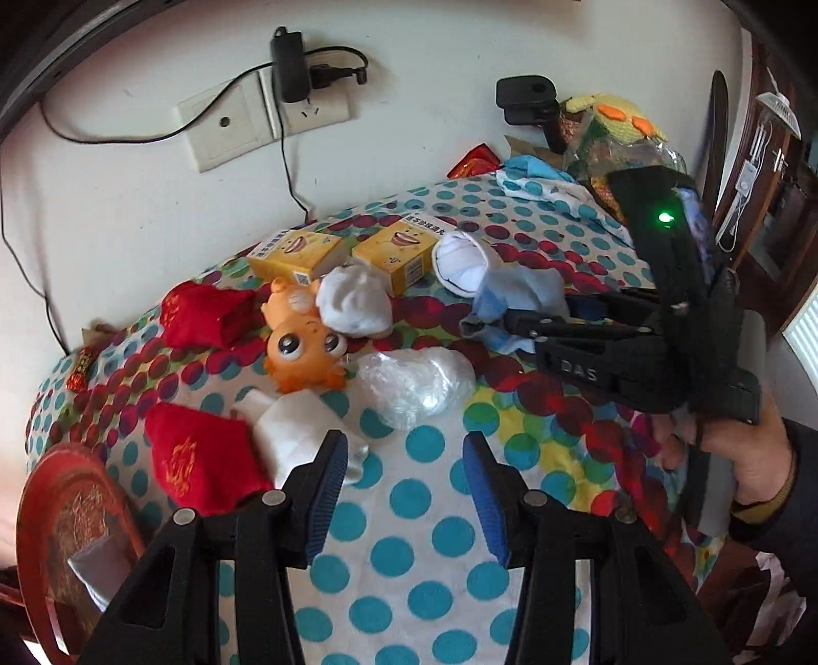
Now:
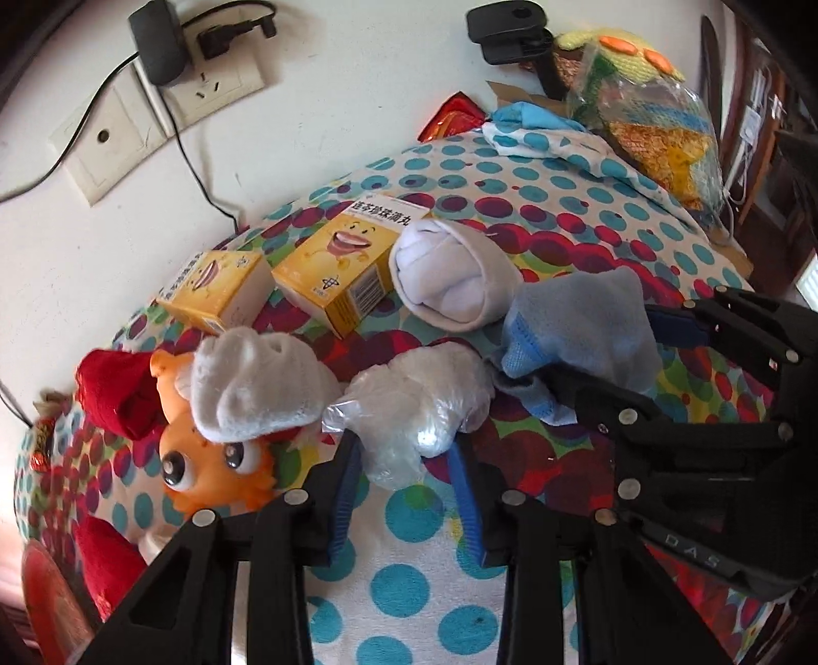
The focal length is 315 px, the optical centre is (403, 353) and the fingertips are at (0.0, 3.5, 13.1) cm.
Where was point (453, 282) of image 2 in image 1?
[469, 268]
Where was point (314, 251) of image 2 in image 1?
[382, 241]
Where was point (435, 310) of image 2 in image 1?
[455, 284]
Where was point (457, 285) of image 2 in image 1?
[470, 271]
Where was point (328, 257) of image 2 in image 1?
[392, 245]
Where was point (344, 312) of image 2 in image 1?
[400, 280]
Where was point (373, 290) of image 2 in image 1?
[418, 270]
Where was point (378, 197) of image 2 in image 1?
[423, 214]
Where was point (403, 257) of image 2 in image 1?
[442, 250]
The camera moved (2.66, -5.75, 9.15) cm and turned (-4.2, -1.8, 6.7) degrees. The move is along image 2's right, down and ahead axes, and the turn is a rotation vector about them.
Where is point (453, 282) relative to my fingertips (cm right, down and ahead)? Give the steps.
In image 1: (469, 268)
Lens distortion: too large to triangulate
Estimated depth ≈ 13.1 cm
Right of the camera = (x - centre x) * depth / focal length = (453 - 403) * 13.1 / 315 = 2.1 cm
Down from the camera = (y - centre y) * depth / focal length = (282 - 353) * 13.1 / 315 = -3.0 cm
Offset = (right, down, depth) - fingertips = (2.1, -3.0, 13.1) - (0.0, 3.5, 13.1) = (2.1, -6.5, 0.0) cm
Between the fingers? no
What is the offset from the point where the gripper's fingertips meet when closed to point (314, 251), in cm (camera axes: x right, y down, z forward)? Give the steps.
In image 1: (382, 241)
Lens distortion: small
Without the rotation = (382, 241) rotated by (4.2, 1.8, -6.7) degrees = (377, 217)
Parallax in x = 377 - 314 = 63 px
Pixels from centre = 377 - 403 = -26 px
Depth = (focal length * move right - pixels from centre * move ahead) / parallax = (315 * 2.66 - (-26) * 9.15) / 63 = (837.9 - (-237.9)) / 63 = 1075.8 / 63 = 17.1 cm
Right of the camera ≈ -5.2 cm
Down from the camera ≈ -6.0 cm
Offset = (right, down, depth) - fingertips = (-5.2, -6.0, 17.1) - (0.0, 3.5, 13.1) = (-5.2, -9.5, 4.0) cm
Between the fingers? no
